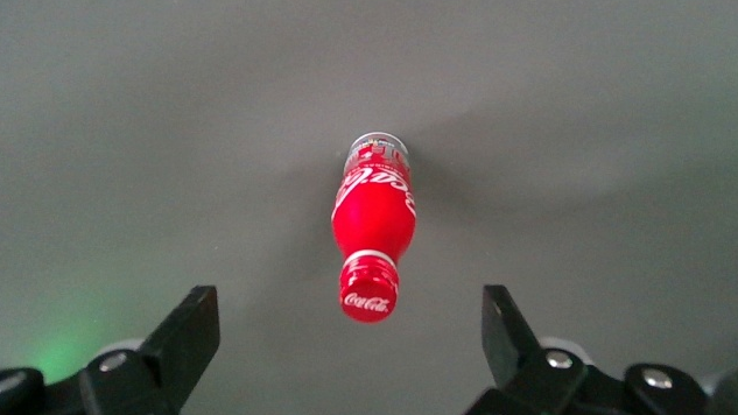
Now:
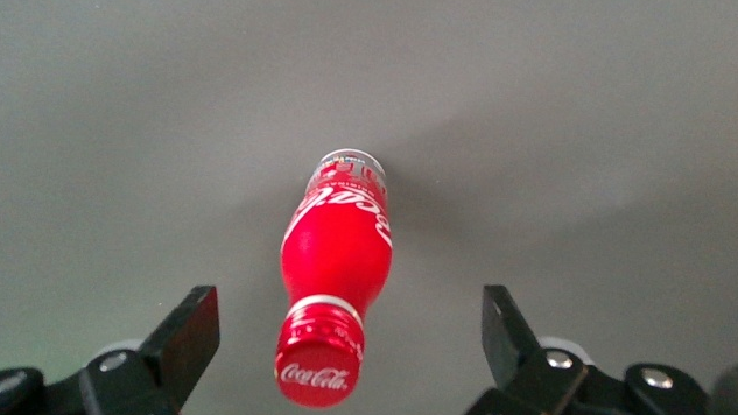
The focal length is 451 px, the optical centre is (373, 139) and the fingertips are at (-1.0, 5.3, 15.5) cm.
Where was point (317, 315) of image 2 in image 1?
[367, 263]
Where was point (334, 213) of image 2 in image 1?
[374, 190]
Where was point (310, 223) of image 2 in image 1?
[356, 197]
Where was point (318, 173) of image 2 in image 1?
[356, 152]
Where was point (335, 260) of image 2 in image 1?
[376, 226]
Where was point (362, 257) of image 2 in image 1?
[395, 224]
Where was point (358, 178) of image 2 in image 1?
[390, 161]
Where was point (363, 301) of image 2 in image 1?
[396, 254]
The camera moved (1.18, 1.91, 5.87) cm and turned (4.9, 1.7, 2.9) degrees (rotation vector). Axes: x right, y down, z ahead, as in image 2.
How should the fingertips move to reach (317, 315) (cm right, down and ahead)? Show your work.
Same point in image 1: (367, 263)
Lens distortion: small
With the camera's turn undone = (367, 263) rotated by (-4.9, -1.7, -2.9) degrees = (361, 306)
Disparity in x = 361 − 317 = 44 px
Pixels from centre = 361 − 373 = -12 px
Depth = (focal length × move right − pixels from centre × move ahead) / disparity = (451 × 1.18 − (-12) × 5.87) / 44 = (532.18 − (-70.44)) / 44 = 602.62 / 44 = 13.7 cm
Right of the camera = (x − centre x) × depth / focal length = (317 − 373) × 13.7 / 451 = -1.7 cm
Down from the camera = (y − centre y) × depth / focal length = (315 − 139) × 13.7 / 451 = 5.3 cm
From the fingertips = (right, down, depth) − fingertips = (-1.7, 5.3, 13.7) − (-1.0, 5.3, 15.5) = (-0.7, 0.0, -1.8) cm
Between the fingers? yes
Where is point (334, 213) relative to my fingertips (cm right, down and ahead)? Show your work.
Same point in image 1: (374, 190)
Lens distortion: small
With the camera's turn undone = (374, 190) rotated by (-4.9, -1.7, -2.9) degrees = (364, 230)
Disparity in x = 364 − 334 = 30 px
Pixels from centre = 364 − 373 = -9 px
Depth = (focal length × move right − pixels from centre × move ahead) / disparity = (451 × 1.18 − (-9) × 5.87) / 30 = (532.18 − (-52.83)) / 30 = 585.01 / 30 = 19.5 cm
Right of the camera = (x − centre x) × depth / focal length = (334 − 373) × 19.5 / 451 = -1.7 cm
Down from the camera = (y − centre y) × depth / focal length = (213 − 139) × 19.5 / 451 = 3.2 cm
From the fingertips = (right, down, depth) − fingertips = (-1.7, 3.2, 19.5) − (-1.0, 5.3, 15.5) = (-0.7, -2.1, 4.0) cm
Between the fingers? no
